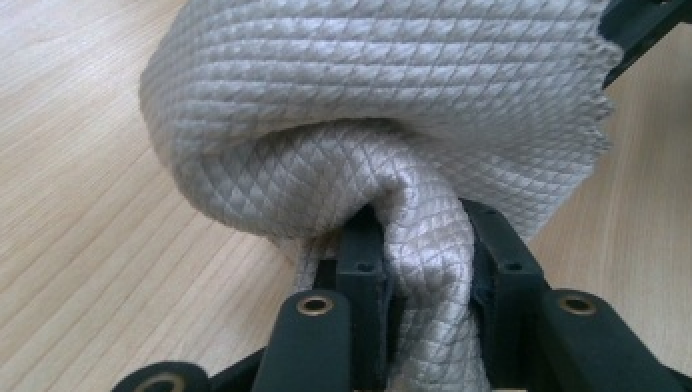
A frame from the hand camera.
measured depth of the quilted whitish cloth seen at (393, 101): 7 centimetres
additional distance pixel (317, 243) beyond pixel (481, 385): 3 centimetres
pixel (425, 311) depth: 8 centimetres
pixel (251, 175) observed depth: 9 centimetres
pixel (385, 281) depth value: 8 centimetres
